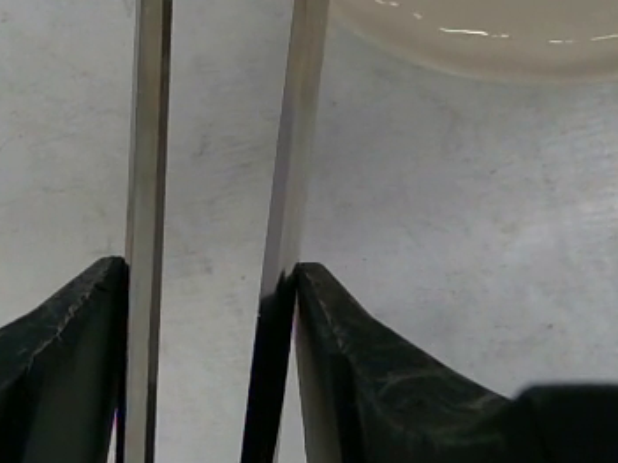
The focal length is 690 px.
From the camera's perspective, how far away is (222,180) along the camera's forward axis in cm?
27.6

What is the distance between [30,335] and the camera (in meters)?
0.097

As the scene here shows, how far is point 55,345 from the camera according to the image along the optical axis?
97 mm

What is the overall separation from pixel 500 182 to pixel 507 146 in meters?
0.013

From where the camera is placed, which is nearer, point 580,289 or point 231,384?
point 580,289

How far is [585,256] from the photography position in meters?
0.247

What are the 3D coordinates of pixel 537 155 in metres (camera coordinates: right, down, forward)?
(0.076, -0.026, 0.239)

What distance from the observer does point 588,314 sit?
0.833 ft

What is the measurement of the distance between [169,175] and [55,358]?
191 millimetres

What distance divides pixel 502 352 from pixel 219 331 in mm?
116

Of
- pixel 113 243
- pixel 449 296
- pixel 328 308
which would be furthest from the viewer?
pixel 113 243

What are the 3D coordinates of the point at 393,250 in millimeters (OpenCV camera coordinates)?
(31, 7, 266)

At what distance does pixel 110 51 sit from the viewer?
270 millimetres

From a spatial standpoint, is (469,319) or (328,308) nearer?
(328,308)

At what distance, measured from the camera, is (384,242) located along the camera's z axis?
0.873 ft

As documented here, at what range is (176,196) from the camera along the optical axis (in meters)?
0.285

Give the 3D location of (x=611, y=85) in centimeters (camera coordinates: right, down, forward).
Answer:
(9.5, -4.6, 22.6)

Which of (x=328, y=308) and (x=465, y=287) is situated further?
(x=465, y=287)

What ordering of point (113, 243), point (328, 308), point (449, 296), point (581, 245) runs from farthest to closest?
1. point (113, 243)
2. point (449, 296)
3. point (581, 245)
4. point (328, 308)

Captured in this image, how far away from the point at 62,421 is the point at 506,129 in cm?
18.3

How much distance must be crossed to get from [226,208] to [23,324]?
0.181m

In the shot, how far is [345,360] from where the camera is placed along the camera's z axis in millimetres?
92

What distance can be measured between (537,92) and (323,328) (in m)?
0.155
